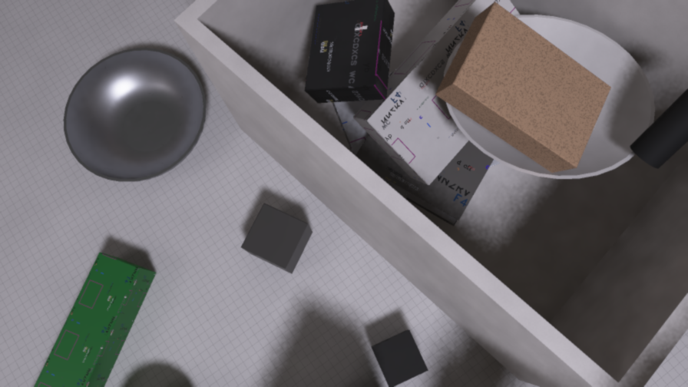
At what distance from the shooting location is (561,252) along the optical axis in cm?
55.4

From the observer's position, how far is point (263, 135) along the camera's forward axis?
1.678 ft

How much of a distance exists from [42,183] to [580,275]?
59.8cm

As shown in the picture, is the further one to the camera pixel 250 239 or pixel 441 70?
pixel 250 239

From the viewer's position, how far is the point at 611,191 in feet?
1.863

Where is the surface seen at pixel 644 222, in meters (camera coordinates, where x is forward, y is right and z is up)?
(0.519, 0.296, -0.028)

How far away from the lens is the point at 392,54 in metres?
0.619

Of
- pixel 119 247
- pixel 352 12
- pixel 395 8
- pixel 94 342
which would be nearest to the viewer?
pixel 352 12

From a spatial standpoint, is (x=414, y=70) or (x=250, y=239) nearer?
(x=414, y=70)

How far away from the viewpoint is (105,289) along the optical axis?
52.2cm

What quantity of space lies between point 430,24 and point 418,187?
0.214m

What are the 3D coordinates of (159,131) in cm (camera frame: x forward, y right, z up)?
(60.4, -21.2, 7.1)

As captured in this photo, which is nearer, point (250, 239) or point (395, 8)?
point (250, 239)

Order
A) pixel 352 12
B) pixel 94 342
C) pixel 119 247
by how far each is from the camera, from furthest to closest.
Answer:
pixel 119 247
pixel 94 342
pixel 352 12

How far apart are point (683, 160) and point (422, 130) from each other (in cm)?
29.2

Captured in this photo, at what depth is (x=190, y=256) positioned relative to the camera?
22.47 inches

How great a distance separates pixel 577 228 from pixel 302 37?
352 mm

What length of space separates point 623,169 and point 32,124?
2.208 feet

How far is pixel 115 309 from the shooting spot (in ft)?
1.696

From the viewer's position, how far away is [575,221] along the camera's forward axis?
1.841 feet

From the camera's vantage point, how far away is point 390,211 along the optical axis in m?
0.354

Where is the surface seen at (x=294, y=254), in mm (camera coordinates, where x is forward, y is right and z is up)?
(526, -49, -61)

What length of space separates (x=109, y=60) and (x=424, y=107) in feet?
1.174
